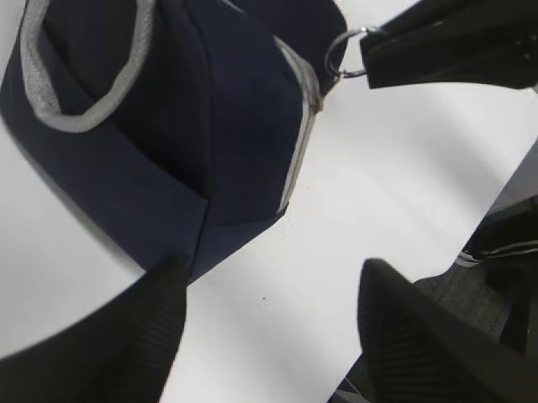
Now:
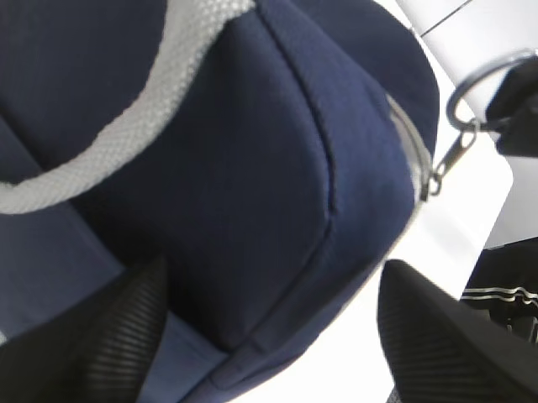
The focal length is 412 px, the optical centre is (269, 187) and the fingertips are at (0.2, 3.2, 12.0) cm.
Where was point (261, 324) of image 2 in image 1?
[214, 172]
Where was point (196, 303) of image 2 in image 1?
[191, 172]
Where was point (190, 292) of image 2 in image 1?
[187, 166]
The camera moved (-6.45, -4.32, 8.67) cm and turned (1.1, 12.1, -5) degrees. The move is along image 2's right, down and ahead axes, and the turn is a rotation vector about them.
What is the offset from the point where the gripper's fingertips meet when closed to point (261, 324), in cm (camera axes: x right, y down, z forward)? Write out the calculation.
Match in image 1: (214, 172)
Lens distortion: small
Corrected for the turn = (214, 172) rotated by (-1.1, -12.1, 5) degrees = (123, 170)
Shift in y = 170 - 324 = -154 px
Pixels from centre = 170 - 187 = -17 px
Depth = (focal length * move down - pixels from centre * move ahead) / shift = (412 * (-4.32) - (-17) * 8.67) / (-154) = (-1779.84 - (-147.39)) / (-154) = -1632.45 / (-154) = 10.6 cm
Right of the camera = (x - centre x) * depth / focal length = (261 - 269) * 10.6 / 412 = -0.2 cm
Down from the camera = (y - centre y) * depth / focal length = (324 - 187) * 10.6 / 412 = 3.5 cm
Offset = (right, down, depth) - fingertips = (-0.2, 3.5, 10.6) - (0.2, 3.2, 12.0) = (-0.4, 0.3, -1.4) cm
Between the fingers? yes
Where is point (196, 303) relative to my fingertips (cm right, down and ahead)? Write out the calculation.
Match in image 1: (191, 172)
Lens distortion: small
Corrected for the turn = (191, 172) rotated by (-1.1, -12.1, 5) degrees = (97, 168)
Shift in y = 168 - 303 = -135 px
Pixels from centre = 168 - 187 = -19 px
Depth = (focal length * move down - pixels from centre * move ahead) / shift = (412 * (-4.32) - (-19) * 8.67) / (-135) = (-1779.84 - (-164.73)) / (-135) = -1615.11 / (-135) = 12.0 cm
Right of the camera = (x - centre x) * depth / focal length = (196 - 269) * 12.0 / 412 = -2.1 cm
Down from the camera = (y - centre y) * depth / focal length = (303 - 187) * 12.0 / 412 = 3.4 cm
Offset = (right, down, depth) - fingertips = (-2.1, 3.4, 12.0) - (0.2, 3.2, 12.0) = (-2.3, 0.2, 0.0) cm
Between the fingers? maybe
